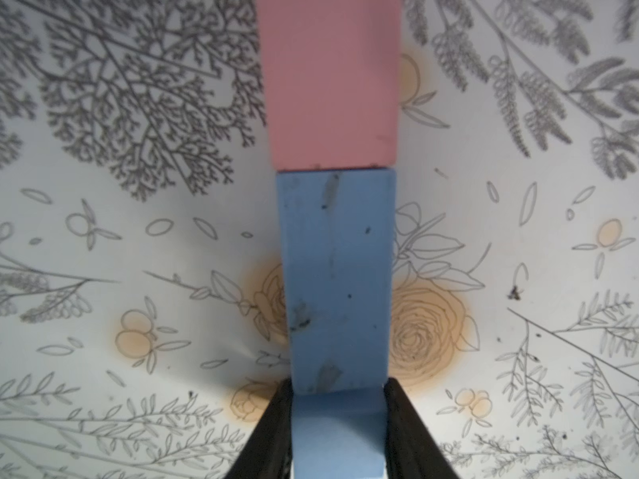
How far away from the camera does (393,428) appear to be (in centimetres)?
7.4

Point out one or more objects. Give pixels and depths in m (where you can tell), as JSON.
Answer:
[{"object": "light blue brick", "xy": [337, 270], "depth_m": 0.068}, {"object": "pink brick", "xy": [331, 83]}, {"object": "floral mat", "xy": [114, 248], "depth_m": 0.079}]

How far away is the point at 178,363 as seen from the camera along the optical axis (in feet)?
0.298

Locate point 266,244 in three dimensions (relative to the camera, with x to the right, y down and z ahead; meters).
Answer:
(-0.015, 0.001, 0.081)

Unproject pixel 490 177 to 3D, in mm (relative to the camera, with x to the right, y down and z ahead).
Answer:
(52, -18, 79)

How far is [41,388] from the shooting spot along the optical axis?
90 millimetres

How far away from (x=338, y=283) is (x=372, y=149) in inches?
1.25

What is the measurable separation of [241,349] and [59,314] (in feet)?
0.173

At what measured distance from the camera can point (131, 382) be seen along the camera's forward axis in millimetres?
92

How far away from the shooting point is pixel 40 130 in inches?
2.73

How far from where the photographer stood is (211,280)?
3.26 inches

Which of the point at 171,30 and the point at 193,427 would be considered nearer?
the point at 171,30

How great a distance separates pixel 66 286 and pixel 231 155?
2.34 inches

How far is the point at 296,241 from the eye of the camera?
65 millimetres

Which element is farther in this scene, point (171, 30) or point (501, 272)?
point (501, 272)

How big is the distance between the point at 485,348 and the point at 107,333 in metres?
0.128

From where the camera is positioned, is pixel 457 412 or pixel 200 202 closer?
pixel 200 202

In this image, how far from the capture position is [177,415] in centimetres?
9.7
